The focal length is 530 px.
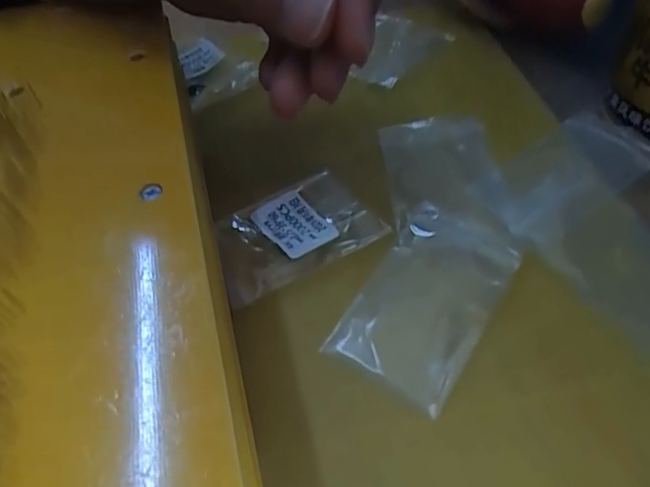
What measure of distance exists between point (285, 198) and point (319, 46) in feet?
0.232

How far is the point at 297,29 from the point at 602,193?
0.403 feet

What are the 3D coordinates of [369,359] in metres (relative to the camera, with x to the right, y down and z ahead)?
(0.013, 0.034, 0.153)

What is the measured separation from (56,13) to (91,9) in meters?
0.018

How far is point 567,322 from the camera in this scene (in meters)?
0.154

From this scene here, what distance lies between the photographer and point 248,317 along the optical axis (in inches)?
6.41

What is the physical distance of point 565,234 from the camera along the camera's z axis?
0.173 metres

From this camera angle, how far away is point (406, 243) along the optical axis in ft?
0.577

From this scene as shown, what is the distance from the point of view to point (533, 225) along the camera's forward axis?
17.5 cm

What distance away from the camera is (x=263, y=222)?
0.614ft

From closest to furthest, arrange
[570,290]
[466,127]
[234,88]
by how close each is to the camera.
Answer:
1. [570,290]
2. [466,127]
3. [234,88]

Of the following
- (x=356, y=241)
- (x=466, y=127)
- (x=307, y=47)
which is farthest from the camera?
(x=466, y=127)

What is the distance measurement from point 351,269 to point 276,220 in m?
0.034

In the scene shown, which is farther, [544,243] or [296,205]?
[296,205]

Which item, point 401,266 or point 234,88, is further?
point 234,88

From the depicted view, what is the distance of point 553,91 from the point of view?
0.753 feet

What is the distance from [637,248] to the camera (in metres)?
0.171

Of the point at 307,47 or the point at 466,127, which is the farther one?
the point at 466,127

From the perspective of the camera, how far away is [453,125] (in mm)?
213

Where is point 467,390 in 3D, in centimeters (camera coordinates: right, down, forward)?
(3.9, 4.0, 14.5)

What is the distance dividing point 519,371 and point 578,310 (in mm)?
28

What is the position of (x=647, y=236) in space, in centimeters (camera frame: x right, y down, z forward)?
(10.6, -0.2, 17.5)

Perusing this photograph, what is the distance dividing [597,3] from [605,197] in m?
0.096
